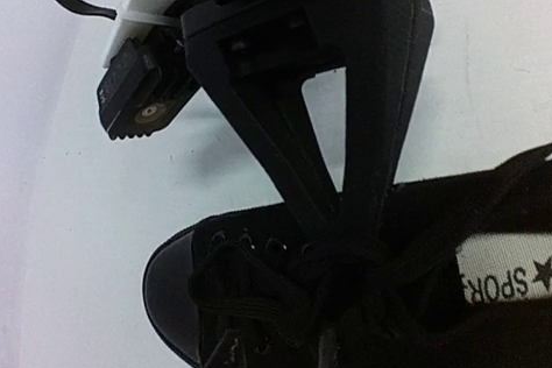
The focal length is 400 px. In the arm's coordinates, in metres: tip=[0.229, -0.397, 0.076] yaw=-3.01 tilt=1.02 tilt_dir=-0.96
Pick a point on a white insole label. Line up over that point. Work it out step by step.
White insole label: pixel (504, 267)
Going straight down, the gripper lands at: (397, 322)
Error right in the picture ~ 0.048 m
Error up in the picture ~ 0.016 m
Picture right, in the arm's axes = (cos(yaw), sin(yaw)) = (cos(-3.01), sin(-3.01)) = (-0.991, -0.131)
Picture up, in the arm's axes = (-sin(yaw), cos(yaw)) = (0.131, -0.991)
Move = error right * picture right + error up * picture up = 0.048 * (-0.991, -0.131) + 0.016 * (0.131, -0.991) = (-0.045, -0.022) m
Goal = tip + move = (0.229, -0.397) + (-0.045, -0.022) = (0.184, -0.419) m
Length of the move = sqrt((-0.045)**2 + (-0.022)**2) = 0.050 m
Lined up already (within 0.02 m)? 0.050 >= 0.02, so no
